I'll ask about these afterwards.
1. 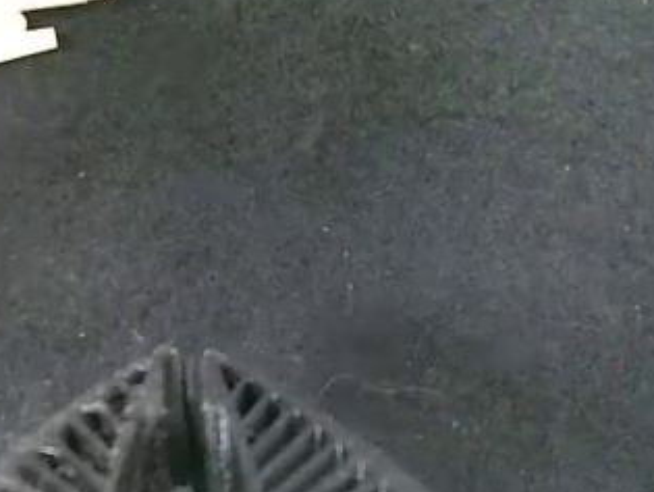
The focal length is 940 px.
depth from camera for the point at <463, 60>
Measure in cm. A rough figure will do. 20 centimeters.
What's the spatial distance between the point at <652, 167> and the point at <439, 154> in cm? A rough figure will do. 4 centimeters.
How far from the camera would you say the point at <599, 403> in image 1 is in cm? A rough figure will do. 18 centimeters.
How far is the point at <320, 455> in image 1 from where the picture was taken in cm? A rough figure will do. 11 centimeters.
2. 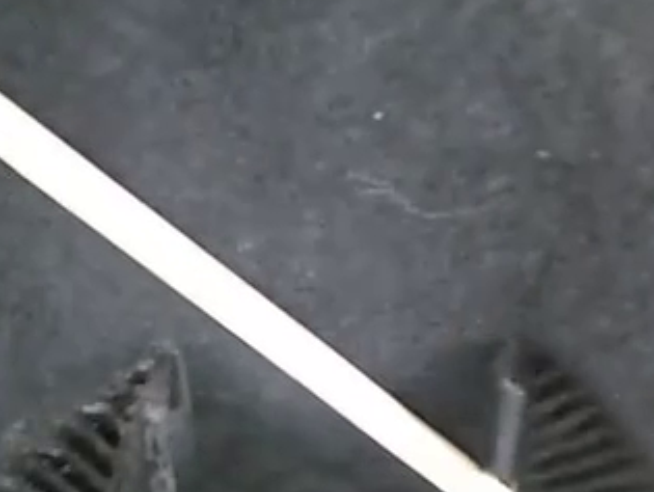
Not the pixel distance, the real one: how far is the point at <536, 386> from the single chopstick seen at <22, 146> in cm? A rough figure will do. 7 centimeters.
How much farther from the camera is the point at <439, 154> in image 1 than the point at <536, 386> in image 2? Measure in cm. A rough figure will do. 8 centimeters.
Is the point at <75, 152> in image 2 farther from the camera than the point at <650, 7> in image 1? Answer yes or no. No.
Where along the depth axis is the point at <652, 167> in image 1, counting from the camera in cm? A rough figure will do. 20 centimeters.
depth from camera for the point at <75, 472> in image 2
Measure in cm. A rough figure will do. 10 centimeters.
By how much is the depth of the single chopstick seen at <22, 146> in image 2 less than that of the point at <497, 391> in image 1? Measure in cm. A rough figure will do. 7 centimeters.
